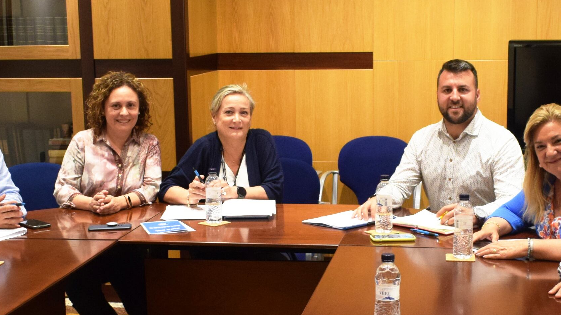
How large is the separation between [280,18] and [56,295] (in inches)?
108

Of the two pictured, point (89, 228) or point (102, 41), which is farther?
point (102, 41)

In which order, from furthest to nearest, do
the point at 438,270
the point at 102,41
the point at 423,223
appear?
the point at 102,41
the point at 423,223
the point at 438,270

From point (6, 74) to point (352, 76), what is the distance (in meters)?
2.24

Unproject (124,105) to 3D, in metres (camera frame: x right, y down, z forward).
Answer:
(-0.75, -0.25, 3.82)

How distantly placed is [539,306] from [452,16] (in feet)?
10.6

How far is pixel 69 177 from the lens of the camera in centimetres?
381

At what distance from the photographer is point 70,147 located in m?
3.85

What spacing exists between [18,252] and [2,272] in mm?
273

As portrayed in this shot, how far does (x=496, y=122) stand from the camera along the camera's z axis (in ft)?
16.8

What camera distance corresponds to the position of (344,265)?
8.56 ft

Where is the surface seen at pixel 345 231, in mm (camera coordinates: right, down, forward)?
(267, 305, 3151)

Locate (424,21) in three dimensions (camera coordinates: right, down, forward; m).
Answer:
(0.96, -0.90, 5.10)

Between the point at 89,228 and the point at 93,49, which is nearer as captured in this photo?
the point at 89,228

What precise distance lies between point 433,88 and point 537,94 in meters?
0.73

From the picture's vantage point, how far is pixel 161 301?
343cm

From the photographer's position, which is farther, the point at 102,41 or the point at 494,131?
the point at 102,41

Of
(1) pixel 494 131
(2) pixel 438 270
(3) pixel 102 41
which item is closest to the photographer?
(2) pixel 438 270

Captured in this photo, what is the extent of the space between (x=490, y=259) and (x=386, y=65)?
107 inches

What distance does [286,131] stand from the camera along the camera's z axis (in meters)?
5.42

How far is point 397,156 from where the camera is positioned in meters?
4.65

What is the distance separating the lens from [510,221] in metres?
2.98

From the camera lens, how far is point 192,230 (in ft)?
10.7
